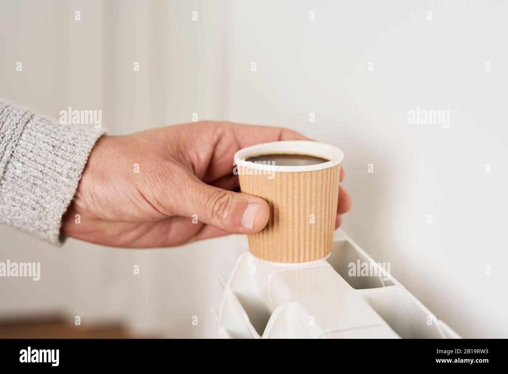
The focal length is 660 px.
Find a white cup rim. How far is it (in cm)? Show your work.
Position in the image: (291, 149)
Edges: (234, 156), (343, 154)
Size in the image = √((343 − 234)² + (156 − 154)²) = 109 px
Real size ≈ 6.3 cm
Distance = focal length × real size / size in the image = 660 × 6.3 / 109 = 38.1 cm
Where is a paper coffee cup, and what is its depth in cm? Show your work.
Position in the image: (293, 200)
Edges: (287, 141), (299, 261)
Size in the image = √((299 − 287)² + (261 − 141)²) = 121 px
Real size ≈ 6.5 cm
Distance = focal length × real size / size in the image = 660 × 6.5 / 121 = 35.5 cm
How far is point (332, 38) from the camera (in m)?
0.433
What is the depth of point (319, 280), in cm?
35.1
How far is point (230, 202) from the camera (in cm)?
36.2
